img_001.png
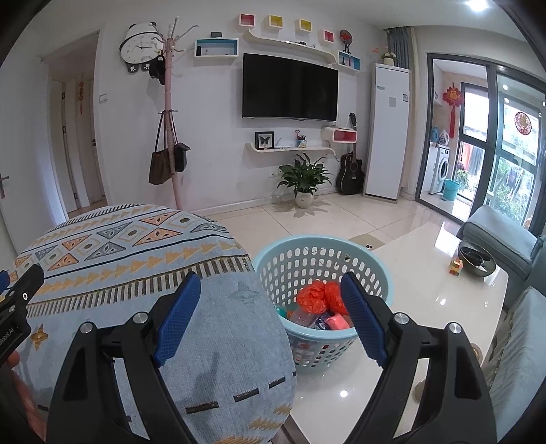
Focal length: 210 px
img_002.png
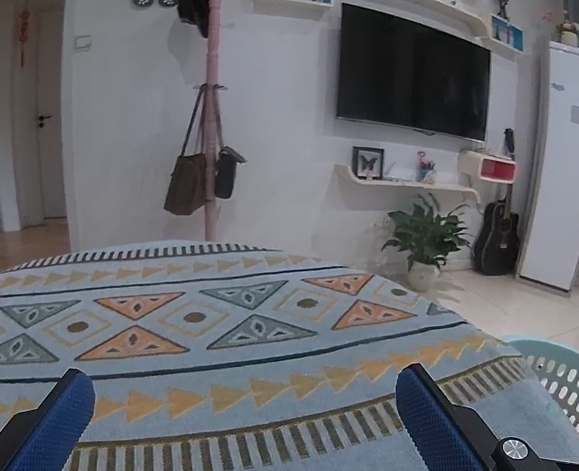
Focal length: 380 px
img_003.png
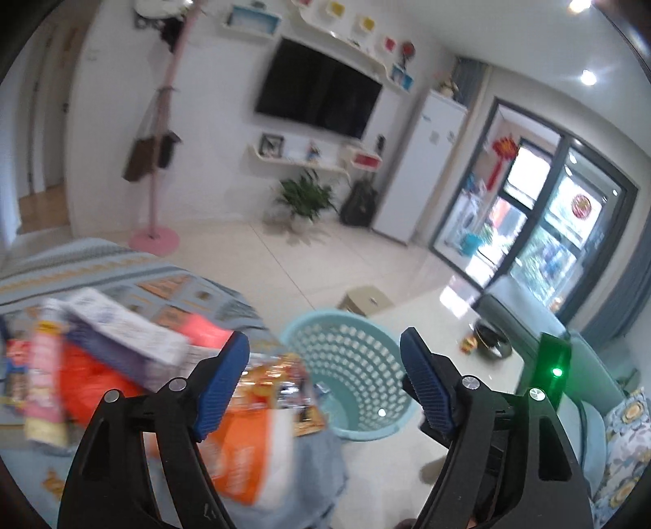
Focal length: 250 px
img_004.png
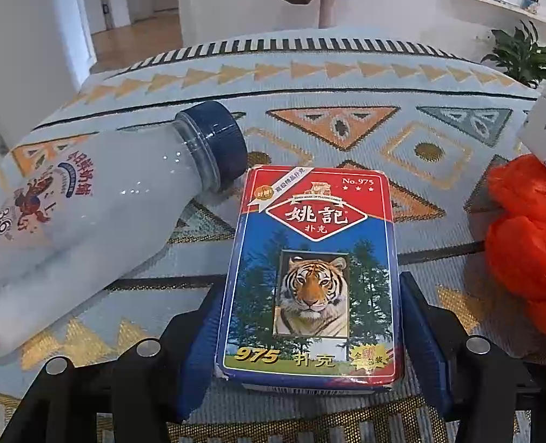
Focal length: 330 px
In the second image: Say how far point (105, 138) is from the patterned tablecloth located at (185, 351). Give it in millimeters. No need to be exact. 1631 mm
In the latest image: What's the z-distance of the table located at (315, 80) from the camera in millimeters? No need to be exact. 220 mm
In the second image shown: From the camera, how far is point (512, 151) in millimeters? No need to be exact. 2266 mm
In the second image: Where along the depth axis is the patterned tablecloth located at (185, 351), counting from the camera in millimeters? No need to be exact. 258 mm
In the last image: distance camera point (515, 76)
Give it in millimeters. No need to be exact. 1353 mm
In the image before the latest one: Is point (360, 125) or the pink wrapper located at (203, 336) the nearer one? The pink wrapper located at (203, 336)
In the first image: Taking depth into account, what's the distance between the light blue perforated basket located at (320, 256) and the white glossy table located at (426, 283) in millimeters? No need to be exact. 508 mm
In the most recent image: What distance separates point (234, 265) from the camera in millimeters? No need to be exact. 117 mm
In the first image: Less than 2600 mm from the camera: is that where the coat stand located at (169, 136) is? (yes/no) Yes
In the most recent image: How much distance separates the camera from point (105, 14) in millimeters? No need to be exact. 2324 mm
